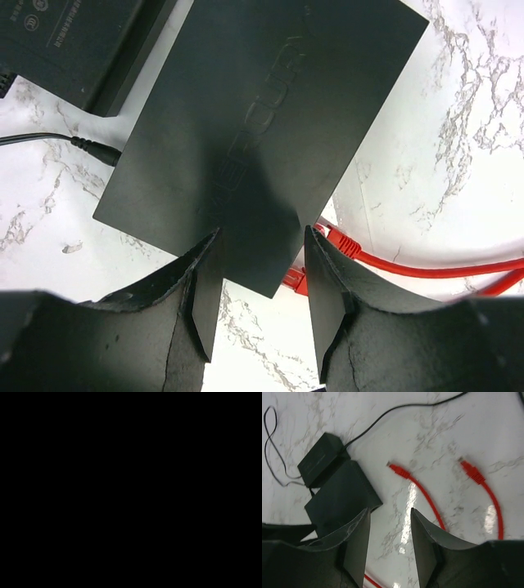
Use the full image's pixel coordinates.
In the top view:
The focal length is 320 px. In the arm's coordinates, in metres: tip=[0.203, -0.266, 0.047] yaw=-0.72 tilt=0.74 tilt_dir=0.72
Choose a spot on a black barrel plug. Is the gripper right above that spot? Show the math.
Black barrel plug: pixel (98, 150)
Where the gripper would land: (260, 230)
Error right in the picture ≈ -0.078 m
Error up in the picture ≈ 0.041 m
Picture right, in the arm's axes = (cos(yaw), sin(yaw)) = (cos(-0.72), sin(-0.72)) = (0.752, -0.659)
Picture up, in the arm's axes = (-sin(yaw), cos(yaw)) = (0.659, 0.752)
Move = error right * picture right + error up * picture up = -0.078 * (0.752, -0.659) + 0.041 * (0.659, 0.752) = (-0.032, 0.082) m
Target = tip + move = (0.203, -0.266) + (-0.032, 0.082) = (0.171, -0.184) m
Length of the move = sqrt((-0.032)^2 + 0.082^2) = 0.088 m
Lined up (within 0.02 m)? 0.088 >= 0.02, so no
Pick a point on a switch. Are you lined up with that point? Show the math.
Switch: pixel (262, 123)
Where the gripper would land: (260, 230)
Error right in the picture ≈ 0.001 m
Error up in the picture ≈ 0.053 m
Picture right, in the arm's axes = (cos(yaw), sin(yaw)) = (cos(-0.72), sin(-0.72)) = (0.752, -0.659)
Picture up, in the arm's axes = (-sin(yaw), cos(yaw)) = (0.659, 0.752)
Move = error right * picture right + error up * picture up = 0.001 * (0.752, -0.659) + 0.053 * (0.659, 0.752) = (0.036, 0.039) m
Target = tip + move = (0.203, -0.266) + (0.036, 0.039) = (0.239, -0.227) m
Length of the move = sqrt(0.036^2 + 0.039^2) = 0.053 m
Lined up (within 0.02 m)? 0.053 >= 0.02, so no
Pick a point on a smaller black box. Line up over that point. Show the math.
Smaller black box: pixel (74, 41)
Where the gripper would land: (260, 230)
Error right in the picture ≈ -0.075 m
Error up in the picture ≈ 0.084 m
Picture right, in the arm's axes = (cos(yaw), sin(yaw)) = (cos(-0.72), sin(-0.72)) = (0.752, -0.659)
Picture up, in the arm's axes = (-sin(yaw), cos(yaw)) = (0.659, 0.752)
Move = error right * picture right + error up * picture up = -0.075 * (0.752, -0.659) + 0.084 * (0.659, 0.752) = (-0.001, 0.113) m
Target = tip + move = (0.203, -0.266) + (-0.001, 0.113) = (0.202, -0.153) m
Length of the move = sqrt((-0.001)^2 + 0.113^2) = 0.113 m
Already lined up (within 0.02 m)? 0.113 >= 0.02, so no
